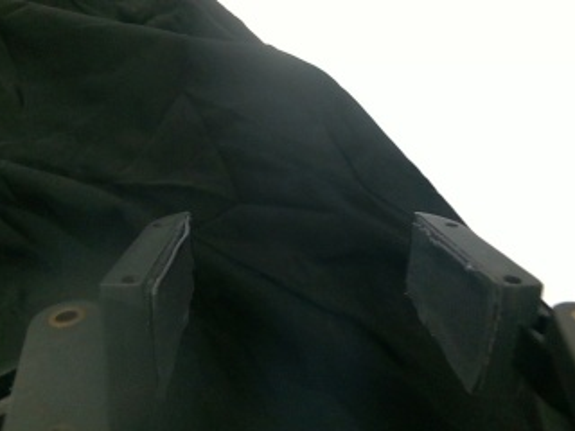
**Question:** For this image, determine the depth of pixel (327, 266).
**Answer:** 13.8 cm, roughly.

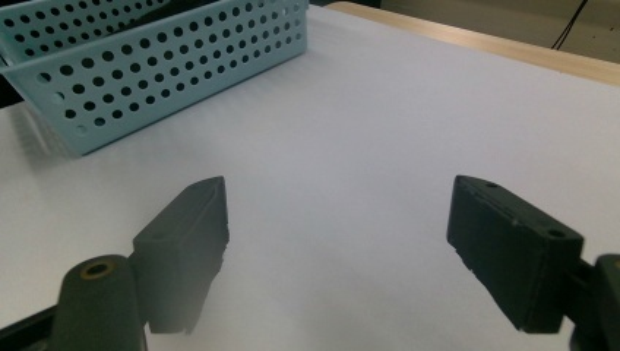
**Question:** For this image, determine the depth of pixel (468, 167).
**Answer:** 22.8 cm, roughly.

